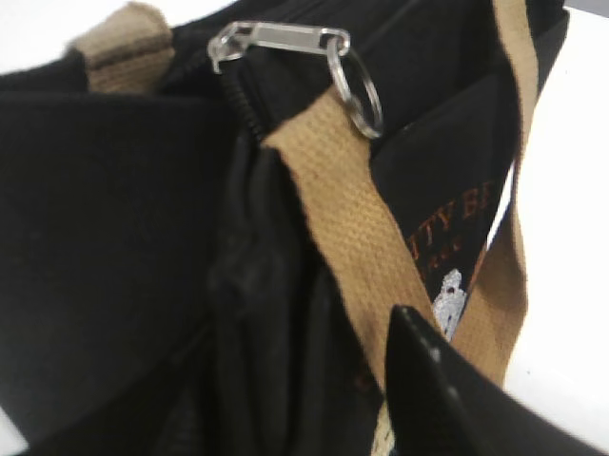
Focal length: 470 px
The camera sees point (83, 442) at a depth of 6 centimeters.
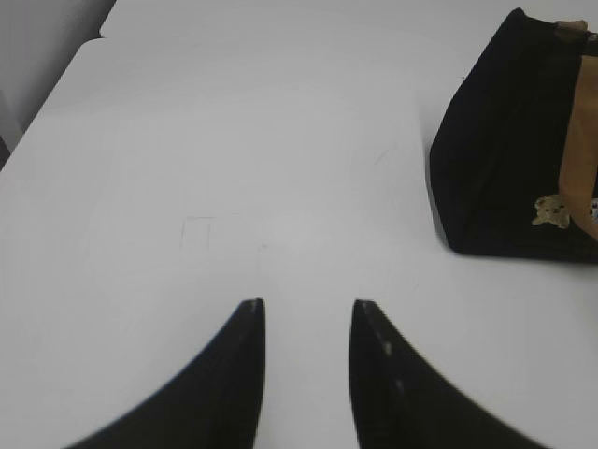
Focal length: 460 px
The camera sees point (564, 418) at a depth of 31 centimeters.
